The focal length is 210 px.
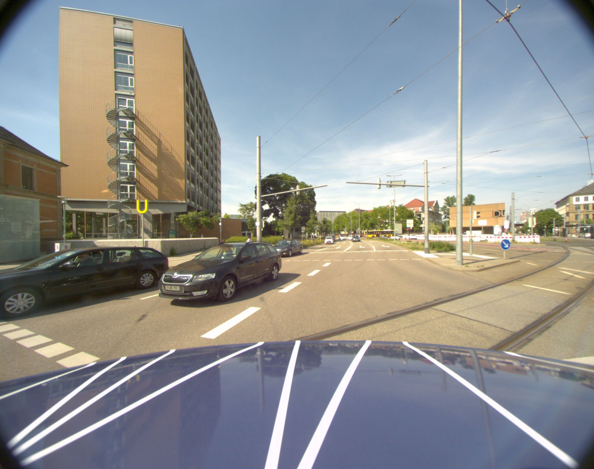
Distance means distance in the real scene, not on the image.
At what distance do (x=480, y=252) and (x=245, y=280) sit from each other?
2402cm

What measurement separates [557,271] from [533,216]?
98.2ft

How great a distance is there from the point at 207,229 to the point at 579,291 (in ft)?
145

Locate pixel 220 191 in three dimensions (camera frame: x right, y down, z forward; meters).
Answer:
(-28.00, -16.53, 75.28)

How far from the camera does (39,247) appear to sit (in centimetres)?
1453

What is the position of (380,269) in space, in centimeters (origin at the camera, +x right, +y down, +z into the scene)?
(444, 176, 1124)

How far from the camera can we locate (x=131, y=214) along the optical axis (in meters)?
35.3

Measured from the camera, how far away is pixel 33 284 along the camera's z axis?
458cm

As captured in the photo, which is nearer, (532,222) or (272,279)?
(272,279)

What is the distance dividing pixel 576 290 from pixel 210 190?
204 ft

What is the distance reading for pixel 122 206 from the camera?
35.0 metres

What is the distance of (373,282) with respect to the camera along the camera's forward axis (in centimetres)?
822

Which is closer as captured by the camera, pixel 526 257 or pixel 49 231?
pixel 526 257

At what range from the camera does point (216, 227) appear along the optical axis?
41941 mm

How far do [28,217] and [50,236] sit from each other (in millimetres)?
15820

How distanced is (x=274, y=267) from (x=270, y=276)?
1.78 ft

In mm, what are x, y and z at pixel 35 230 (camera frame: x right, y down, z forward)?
(-18057, -401, 14316)

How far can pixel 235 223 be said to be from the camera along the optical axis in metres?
43.0

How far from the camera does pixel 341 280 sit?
8684mm

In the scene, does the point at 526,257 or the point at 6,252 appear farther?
the point at 526,257

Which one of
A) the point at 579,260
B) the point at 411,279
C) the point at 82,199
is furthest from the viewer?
the point at 82,199

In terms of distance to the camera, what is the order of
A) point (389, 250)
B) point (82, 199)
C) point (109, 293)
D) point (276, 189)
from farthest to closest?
point (276, 189), point (82, 199), point (389, 250), point (109, 293)

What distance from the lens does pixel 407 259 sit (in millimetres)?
15186
